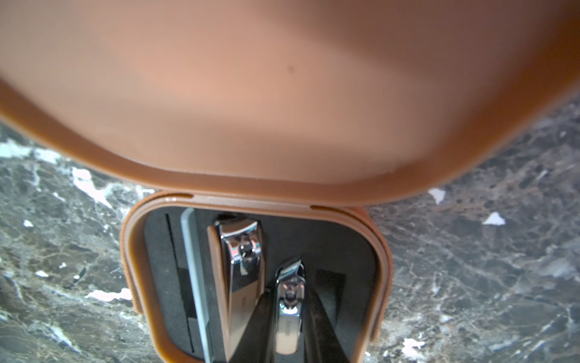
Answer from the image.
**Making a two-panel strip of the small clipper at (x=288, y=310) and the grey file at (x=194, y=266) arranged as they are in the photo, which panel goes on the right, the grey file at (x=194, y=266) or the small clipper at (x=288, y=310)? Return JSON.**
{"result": "the small clipper"}

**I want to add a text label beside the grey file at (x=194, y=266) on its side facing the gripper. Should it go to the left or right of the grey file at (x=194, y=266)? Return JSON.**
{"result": "right"}

